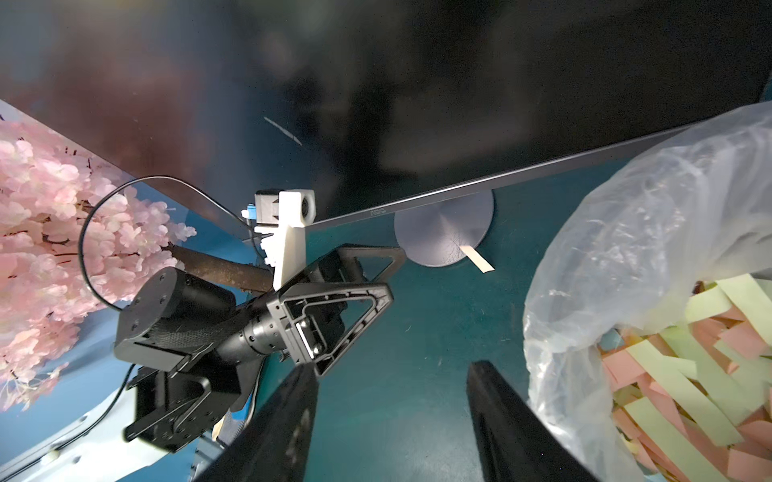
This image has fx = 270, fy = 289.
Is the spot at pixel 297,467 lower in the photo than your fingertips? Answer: Yes.
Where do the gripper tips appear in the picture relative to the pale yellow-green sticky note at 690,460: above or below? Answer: In the picture, the gripper tips are above the pale yellow-green sticky note at 690,460.
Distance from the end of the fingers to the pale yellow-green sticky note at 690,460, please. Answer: I'd put it at 27.7 centimetres.
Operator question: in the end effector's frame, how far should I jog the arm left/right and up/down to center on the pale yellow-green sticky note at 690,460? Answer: Go 22.8 centimetres right and 15.0 centimetres down.
